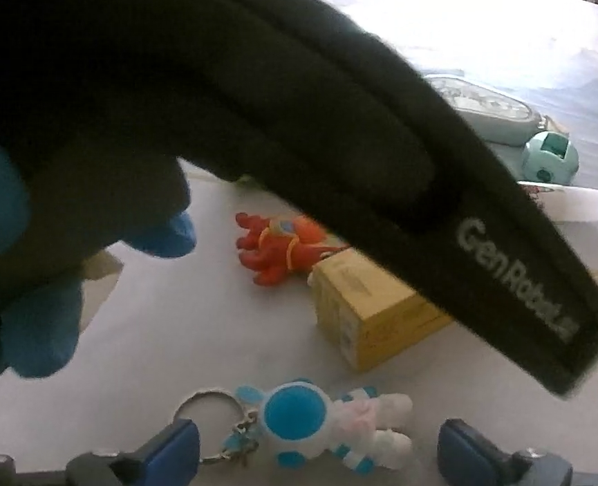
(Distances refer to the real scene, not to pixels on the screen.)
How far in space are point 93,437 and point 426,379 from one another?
0.12 meters

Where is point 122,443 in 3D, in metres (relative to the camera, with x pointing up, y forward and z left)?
(-0.067, 0.160, 0.061)

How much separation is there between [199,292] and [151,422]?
59 millimetres

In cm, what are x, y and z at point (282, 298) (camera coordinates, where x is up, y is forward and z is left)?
(-2.2, 20.0, 0.6)

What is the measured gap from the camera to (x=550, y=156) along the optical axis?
232mm

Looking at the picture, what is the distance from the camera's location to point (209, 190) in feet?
0.83

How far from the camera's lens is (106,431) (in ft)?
0.54

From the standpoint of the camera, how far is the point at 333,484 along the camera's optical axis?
143mm

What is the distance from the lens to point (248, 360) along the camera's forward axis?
0.593ft

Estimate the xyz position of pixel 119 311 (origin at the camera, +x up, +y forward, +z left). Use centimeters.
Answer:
(-2.7, 20.2, 7.3)

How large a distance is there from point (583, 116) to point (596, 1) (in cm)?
70.7

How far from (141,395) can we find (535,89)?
30.8cm

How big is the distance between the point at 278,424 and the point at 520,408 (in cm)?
8.2

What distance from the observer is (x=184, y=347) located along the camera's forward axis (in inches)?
7.36

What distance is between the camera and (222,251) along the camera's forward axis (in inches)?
8.70

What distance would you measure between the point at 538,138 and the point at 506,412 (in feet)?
0.48

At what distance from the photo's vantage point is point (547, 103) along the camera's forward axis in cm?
30.3

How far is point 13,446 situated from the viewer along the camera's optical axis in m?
0.16
